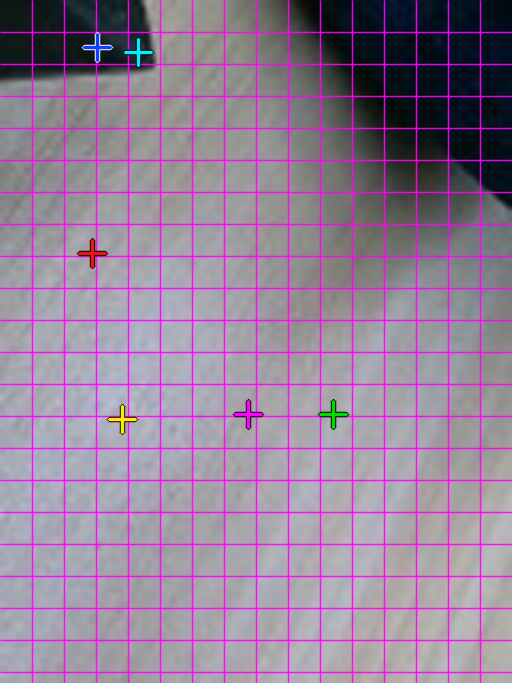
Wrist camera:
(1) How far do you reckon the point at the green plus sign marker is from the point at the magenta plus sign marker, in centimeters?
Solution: 1.2 cm.
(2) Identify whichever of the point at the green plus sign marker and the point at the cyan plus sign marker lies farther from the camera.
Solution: The point at the green plus sign marker.
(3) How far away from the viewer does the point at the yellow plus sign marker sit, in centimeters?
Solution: 11.4 cm.
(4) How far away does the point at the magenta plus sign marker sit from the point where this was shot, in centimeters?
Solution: 12.2 cm.
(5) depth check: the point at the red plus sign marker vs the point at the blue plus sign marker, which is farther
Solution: The point at the red plus sign marker.
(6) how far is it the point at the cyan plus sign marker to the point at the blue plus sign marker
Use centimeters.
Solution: 0.5 cm.
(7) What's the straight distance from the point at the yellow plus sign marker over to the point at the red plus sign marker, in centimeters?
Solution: 1.7 cm.
